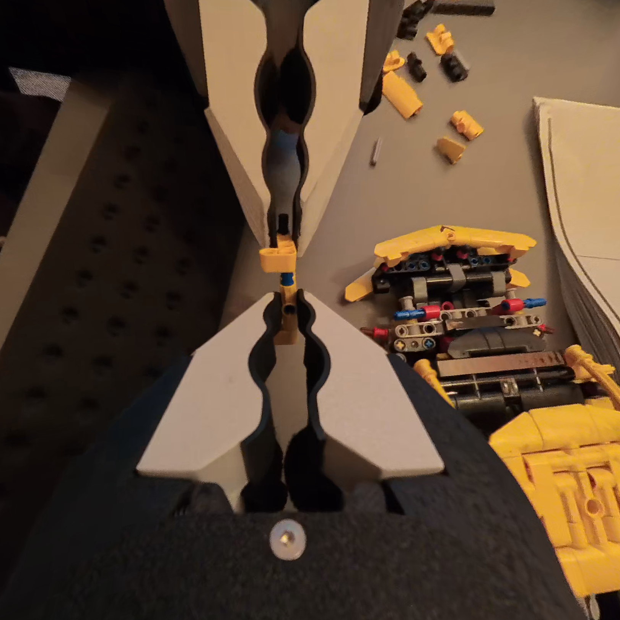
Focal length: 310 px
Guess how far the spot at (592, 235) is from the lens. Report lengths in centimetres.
23.4 centimetres, roughly.
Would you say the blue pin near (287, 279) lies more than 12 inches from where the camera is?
No.
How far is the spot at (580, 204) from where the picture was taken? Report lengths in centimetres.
Maybe 24.3 centimetres.
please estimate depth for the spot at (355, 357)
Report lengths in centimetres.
Roughly 9.4 centimetres.
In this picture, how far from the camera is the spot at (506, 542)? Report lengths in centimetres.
It's about 5.2 centimetres away.
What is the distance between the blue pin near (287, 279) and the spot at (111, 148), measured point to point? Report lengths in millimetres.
My estimate is 149 millimetres.
